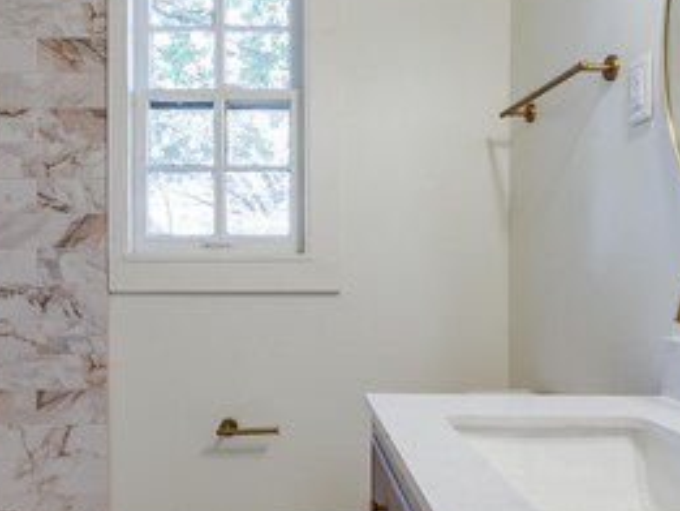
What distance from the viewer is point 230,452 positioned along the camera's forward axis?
2168mm

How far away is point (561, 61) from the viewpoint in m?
1.86

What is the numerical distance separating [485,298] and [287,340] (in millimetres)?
589

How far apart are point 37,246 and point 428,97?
121cm

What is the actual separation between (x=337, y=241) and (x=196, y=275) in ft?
1.37

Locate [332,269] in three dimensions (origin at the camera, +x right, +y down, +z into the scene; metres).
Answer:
(-0.03, 0.04, 2.18)

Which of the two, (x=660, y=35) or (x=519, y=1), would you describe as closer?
(x=660, y=35)

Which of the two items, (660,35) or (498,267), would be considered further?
(498,267)

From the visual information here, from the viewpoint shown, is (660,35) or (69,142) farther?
(69,142)

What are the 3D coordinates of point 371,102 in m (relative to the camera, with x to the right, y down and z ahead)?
(0.08, -0.44, 2.21)

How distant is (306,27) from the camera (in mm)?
2190

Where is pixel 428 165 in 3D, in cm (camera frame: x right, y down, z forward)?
(25, -26, 222)

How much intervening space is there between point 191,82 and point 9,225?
68 centimetres

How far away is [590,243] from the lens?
169 centimetres

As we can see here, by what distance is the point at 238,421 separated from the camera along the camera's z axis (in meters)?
2.17

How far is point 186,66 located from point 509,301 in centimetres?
118

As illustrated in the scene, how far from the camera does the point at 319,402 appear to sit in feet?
7.18

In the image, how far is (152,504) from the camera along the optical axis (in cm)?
215

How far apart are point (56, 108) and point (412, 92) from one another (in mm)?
1029

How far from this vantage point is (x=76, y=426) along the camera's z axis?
6.97 ft

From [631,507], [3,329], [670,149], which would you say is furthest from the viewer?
[3,329]

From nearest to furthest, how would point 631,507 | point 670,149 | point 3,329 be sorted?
point 631,507 < point 670,149 < point 3,329

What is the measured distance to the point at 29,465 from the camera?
211cm
